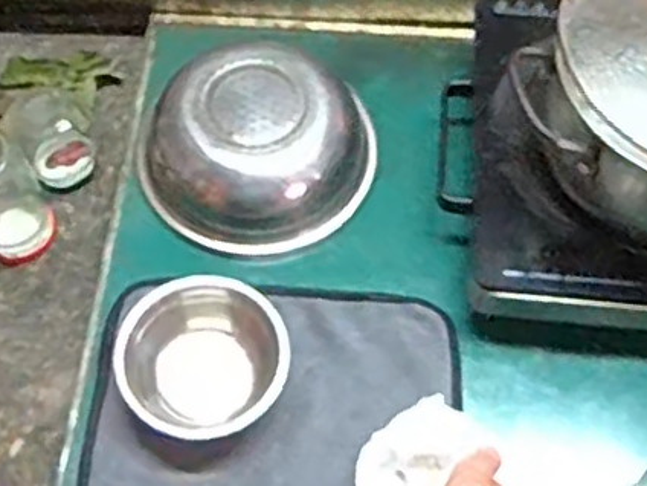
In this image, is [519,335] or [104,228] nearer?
[519,335]

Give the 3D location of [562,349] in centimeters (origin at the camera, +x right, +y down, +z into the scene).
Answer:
(19.6, 8.7, 76.1)

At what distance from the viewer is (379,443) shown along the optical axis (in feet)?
2.309

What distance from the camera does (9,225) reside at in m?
0.822

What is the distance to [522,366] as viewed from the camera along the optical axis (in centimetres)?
76.7

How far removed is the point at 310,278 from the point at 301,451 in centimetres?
15.9

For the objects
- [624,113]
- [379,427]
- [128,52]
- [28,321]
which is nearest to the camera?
[624,113]

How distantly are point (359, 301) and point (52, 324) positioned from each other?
26.9 cm

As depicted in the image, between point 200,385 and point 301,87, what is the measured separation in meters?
0.268

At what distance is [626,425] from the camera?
29.94 inches

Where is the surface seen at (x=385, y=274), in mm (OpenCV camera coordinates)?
(54, 27, 808)

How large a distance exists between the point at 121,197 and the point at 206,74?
0.138 metres

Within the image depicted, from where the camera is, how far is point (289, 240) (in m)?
0.823

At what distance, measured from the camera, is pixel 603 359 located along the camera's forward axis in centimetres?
76.2

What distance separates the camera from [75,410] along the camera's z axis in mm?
736

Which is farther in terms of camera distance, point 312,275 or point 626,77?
point 312,275

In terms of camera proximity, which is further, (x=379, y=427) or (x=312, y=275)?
(x=312, y=275)

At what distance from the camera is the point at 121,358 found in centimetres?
71.2

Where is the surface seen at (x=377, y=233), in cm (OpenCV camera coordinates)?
(4.9, -0.9, 82.7)

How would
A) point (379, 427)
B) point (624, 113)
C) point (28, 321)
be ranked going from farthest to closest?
point (28, 321)
point (379, 427)
point (624, 113)

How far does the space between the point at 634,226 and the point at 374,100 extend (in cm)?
28.6

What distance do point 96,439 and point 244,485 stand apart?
123 mm

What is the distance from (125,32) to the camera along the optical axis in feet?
3.227
